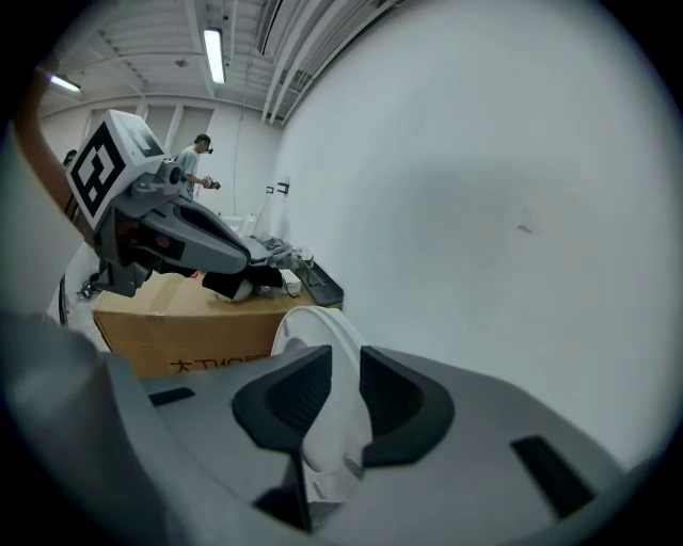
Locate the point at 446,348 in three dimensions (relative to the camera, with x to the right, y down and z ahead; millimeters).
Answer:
(211, 164, 280)

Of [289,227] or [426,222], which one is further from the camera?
[289,227]

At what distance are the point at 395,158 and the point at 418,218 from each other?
225 mm

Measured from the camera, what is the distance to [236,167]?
8.509 feet

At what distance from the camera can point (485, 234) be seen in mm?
239

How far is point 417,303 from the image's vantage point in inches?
13.76

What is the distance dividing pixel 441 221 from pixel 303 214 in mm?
890

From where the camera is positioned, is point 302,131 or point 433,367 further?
point 302,131

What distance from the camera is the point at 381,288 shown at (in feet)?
1.460

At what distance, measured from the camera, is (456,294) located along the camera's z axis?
28.0cm

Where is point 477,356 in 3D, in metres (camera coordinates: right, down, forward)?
(0.250, 0.164, 0.228)

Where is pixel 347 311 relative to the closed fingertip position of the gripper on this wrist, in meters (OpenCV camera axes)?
(0.019, 0.101, 0.459)

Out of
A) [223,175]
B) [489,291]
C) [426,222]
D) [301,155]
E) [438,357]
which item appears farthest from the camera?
[223,175]

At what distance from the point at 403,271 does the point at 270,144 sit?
3856 millimetres

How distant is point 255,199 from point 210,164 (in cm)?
123.2

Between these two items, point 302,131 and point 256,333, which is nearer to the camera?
point 256,333

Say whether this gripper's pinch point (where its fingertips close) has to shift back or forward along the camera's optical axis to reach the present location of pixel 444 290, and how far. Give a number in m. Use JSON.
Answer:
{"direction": "forward", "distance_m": 0.194}

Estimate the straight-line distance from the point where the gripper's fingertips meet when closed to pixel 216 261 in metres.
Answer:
0.114

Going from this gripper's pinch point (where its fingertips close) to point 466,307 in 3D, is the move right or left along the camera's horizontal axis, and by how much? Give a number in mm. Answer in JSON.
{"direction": "right", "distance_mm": 242}

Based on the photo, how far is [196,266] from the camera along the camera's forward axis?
0.340 ft

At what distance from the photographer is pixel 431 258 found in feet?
1.084

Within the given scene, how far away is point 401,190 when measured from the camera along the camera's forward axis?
1.327 feet

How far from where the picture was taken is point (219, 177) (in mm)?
2519

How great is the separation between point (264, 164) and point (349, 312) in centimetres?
363.4

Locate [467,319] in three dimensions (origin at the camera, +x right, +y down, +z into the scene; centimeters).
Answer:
(23.6, 9.6, 25.5)

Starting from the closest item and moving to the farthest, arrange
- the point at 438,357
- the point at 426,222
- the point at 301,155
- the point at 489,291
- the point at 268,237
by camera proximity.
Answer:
the point at 489,291
the point at 438,357
the point at 426,222
the point at 268,237
the point at 301,155

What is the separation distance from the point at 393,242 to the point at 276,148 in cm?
371.8
